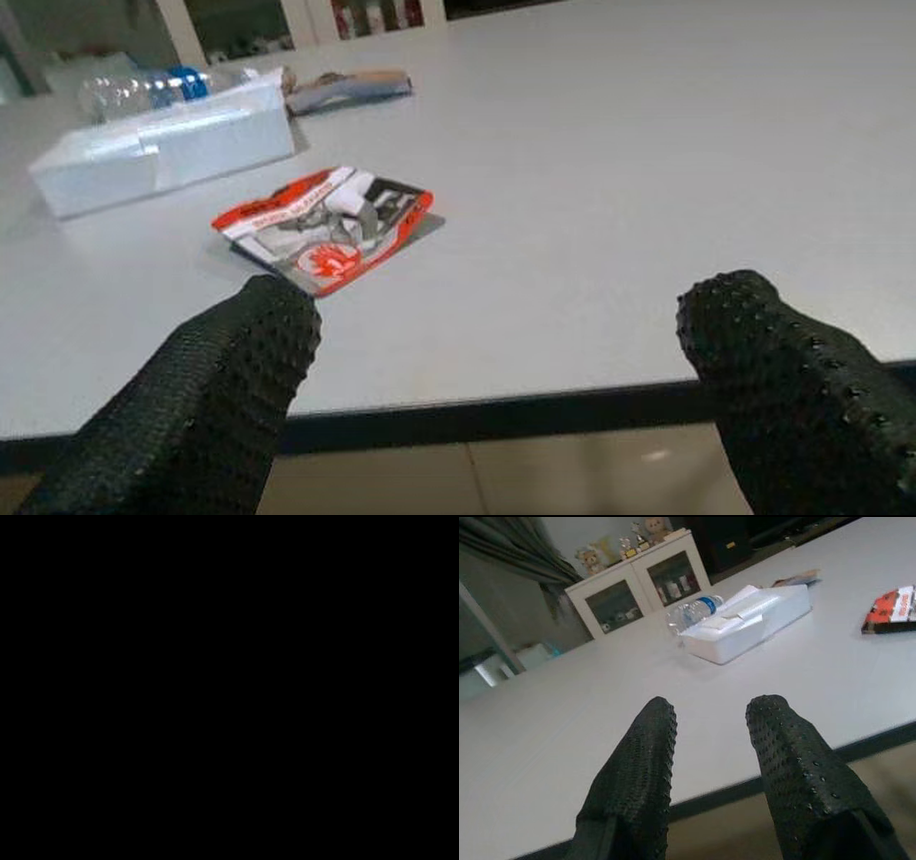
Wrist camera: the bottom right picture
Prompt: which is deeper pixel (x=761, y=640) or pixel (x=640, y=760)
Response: pixel (x=761, y=640)

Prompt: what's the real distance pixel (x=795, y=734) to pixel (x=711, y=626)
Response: approximately 32.1 cm

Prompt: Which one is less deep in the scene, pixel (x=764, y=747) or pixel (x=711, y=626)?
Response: pixel (x=764, y=747)

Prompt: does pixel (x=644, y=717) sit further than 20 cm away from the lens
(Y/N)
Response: N

